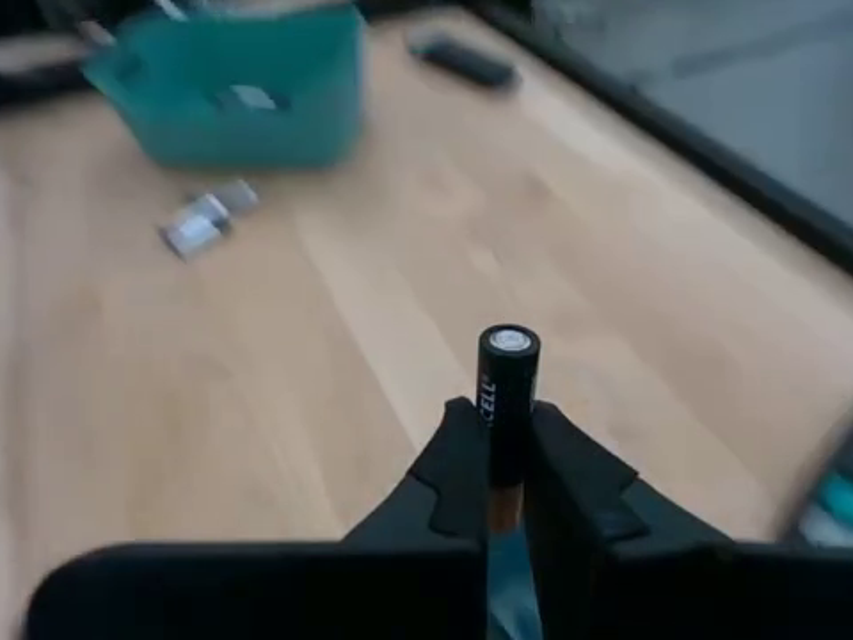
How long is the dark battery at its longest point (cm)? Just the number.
2.7
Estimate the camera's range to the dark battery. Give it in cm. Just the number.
9.8
